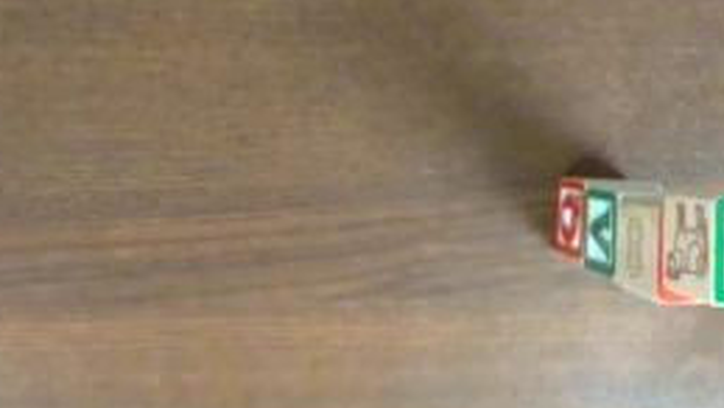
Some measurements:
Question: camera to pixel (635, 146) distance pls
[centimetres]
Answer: 37.0 centimetres

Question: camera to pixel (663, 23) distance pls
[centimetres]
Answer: 36.9 centimetres

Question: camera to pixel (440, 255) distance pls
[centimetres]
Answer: 36.3 centimetres

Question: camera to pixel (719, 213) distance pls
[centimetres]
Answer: 25.0 centimetres

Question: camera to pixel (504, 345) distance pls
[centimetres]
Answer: 36.9 centimetres

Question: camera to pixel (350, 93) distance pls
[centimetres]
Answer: 35.5 centimetres

